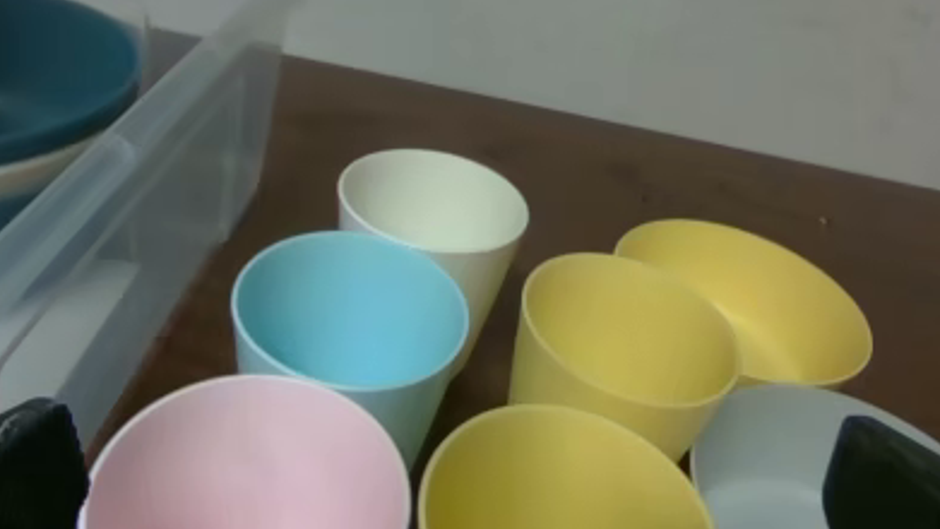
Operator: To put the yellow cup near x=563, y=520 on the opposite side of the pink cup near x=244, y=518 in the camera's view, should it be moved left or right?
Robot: left
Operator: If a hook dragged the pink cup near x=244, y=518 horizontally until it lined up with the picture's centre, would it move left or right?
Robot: right
